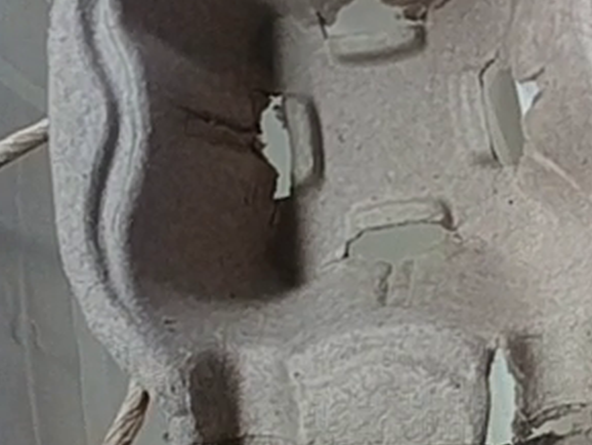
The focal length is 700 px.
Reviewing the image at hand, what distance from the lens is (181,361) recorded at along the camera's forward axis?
10.5 cm

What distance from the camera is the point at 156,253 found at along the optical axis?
11.6 centimetres

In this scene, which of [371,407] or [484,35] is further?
[484,35]

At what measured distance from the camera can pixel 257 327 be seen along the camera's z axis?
0.117 meters

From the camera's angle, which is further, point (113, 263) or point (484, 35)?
point (484, 35)

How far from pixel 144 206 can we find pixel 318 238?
38mm

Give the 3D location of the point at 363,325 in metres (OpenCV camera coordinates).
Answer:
(0.010, 0.015, 0.104)

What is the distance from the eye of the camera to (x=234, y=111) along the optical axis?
0.444ft

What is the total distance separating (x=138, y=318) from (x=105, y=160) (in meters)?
0.026

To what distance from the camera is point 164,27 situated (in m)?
0.125

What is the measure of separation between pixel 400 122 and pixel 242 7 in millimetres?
39

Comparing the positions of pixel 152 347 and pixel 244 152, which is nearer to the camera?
pixel 152 347

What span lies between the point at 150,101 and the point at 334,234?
0.145ft

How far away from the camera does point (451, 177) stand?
0.133 metres

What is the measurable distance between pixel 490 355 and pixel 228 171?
2.40 inches

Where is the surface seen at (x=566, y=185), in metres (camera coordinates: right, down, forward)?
(0.046, -0.006, 0.113)

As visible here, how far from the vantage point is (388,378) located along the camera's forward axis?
3.83 inches

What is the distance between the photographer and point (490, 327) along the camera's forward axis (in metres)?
0.101

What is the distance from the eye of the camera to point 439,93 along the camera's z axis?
13.5 centimetres

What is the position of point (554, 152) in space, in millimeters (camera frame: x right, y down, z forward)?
(44, -11, 114)
